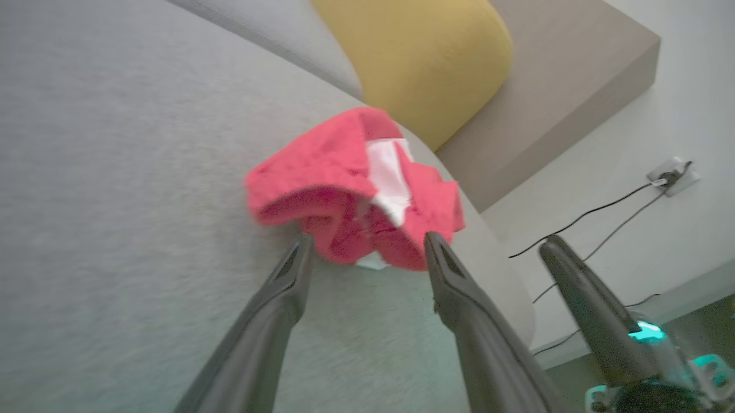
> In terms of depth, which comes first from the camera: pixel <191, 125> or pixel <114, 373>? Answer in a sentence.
In the comparison between pixel <191, 125> and pixel <114, 373>, the closer to the camera is pixel <114, 373>.
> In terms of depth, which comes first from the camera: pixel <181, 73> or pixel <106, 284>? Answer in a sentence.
In the comparison between pixel <181, 73> and pixel <106, 284>, the closer to the camera is pixel <106, 284>.
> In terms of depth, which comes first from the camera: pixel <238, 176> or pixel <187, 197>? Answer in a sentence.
In the comparison between pixel <238, 176> and pixel <187, 197>, the closer to the camera is pixel <187, 197>.
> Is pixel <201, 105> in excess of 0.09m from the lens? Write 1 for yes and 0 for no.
1
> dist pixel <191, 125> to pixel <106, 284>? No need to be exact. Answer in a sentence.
The distance from pixel <191, 125> to pixel <106, 284> is 0.12m.
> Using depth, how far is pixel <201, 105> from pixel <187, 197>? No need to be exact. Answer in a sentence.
As the crow flies, pixel <201, 105> to pixel <187, 197> is 0.09m.
